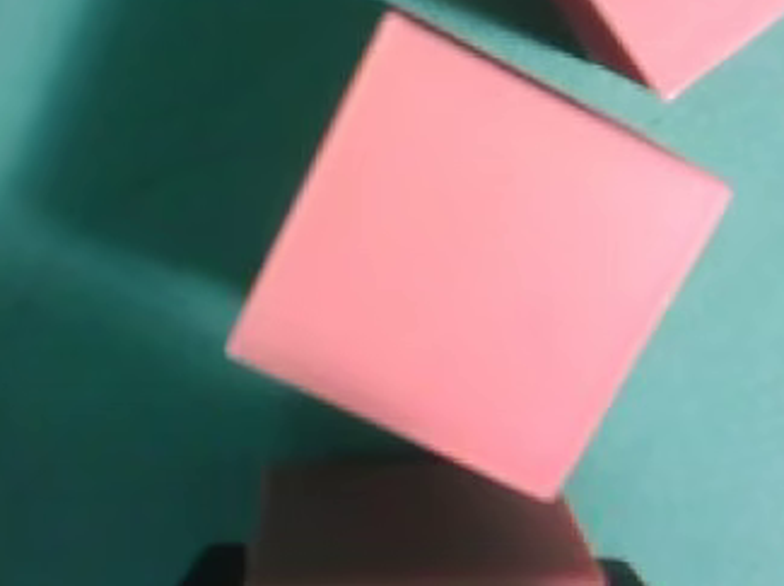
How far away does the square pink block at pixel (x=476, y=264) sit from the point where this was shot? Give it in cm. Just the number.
9.3

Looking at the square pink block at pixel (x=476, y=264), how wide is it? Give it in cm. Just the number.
3.0

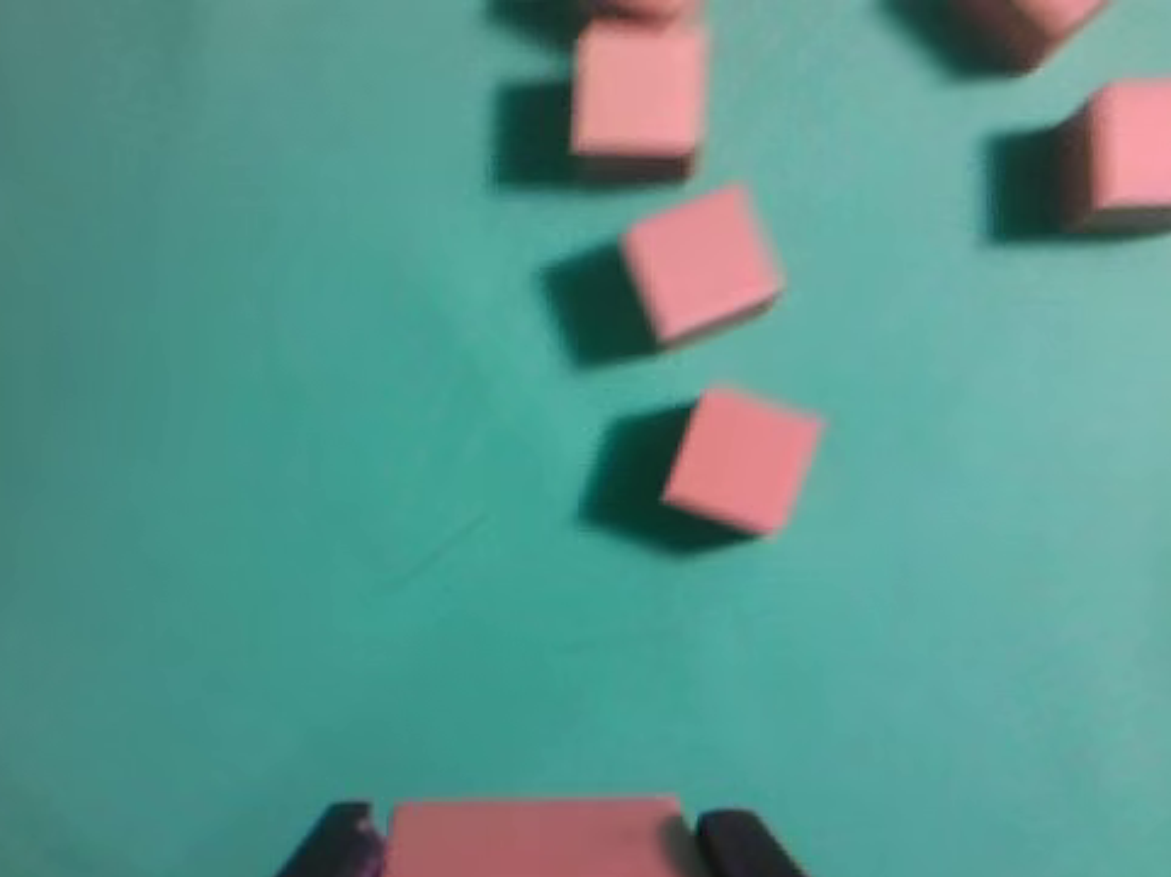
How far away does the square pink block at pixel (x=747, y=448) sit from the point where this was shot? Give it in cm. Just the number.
29.6

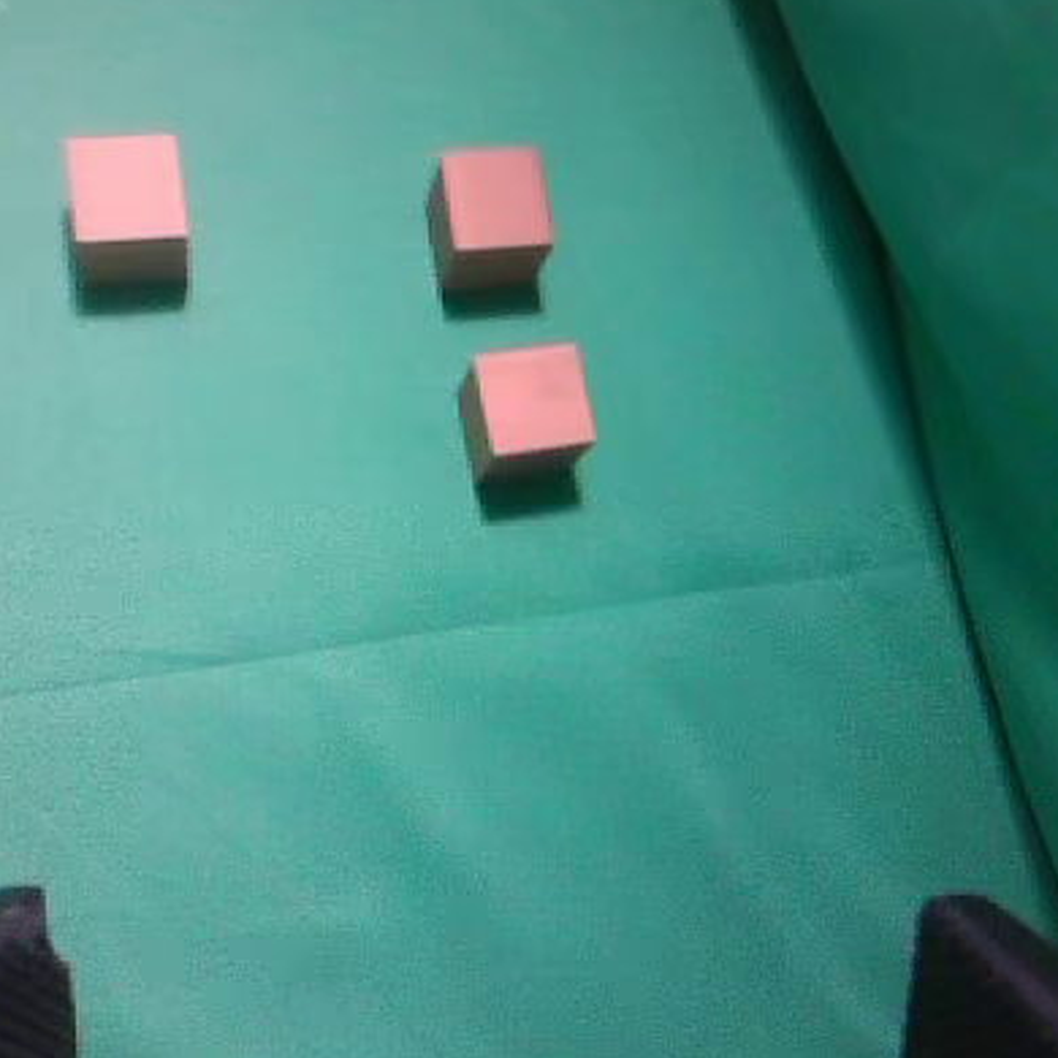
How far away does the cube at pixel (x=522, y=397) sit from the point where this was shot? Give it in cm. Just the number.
37.4

